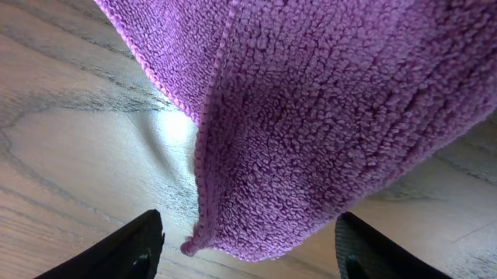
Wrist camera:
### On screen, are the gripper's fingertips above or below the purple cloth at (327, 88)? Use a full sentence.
The gripper's fingertips appear below the purple cloth at (327, 88) in the picture.

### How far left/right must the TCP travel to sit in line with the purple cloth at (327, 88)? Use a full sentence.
The sideways correction needed to align the end effector with the purple cloth is 25 millimeters to the right.

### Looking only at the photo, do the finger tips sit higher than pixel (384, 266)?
Yes.

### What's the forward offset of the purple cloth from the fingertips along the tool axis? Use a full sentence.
The forward distance from the fingertips along the approach axis to the purple cloth is 5 millimeters.

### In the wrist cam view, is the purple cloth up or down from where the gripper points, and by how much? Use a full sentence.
In the wrist camera image, the vertical offset of the purple cloth from the gripper's pointing line is 53 millimeters up.

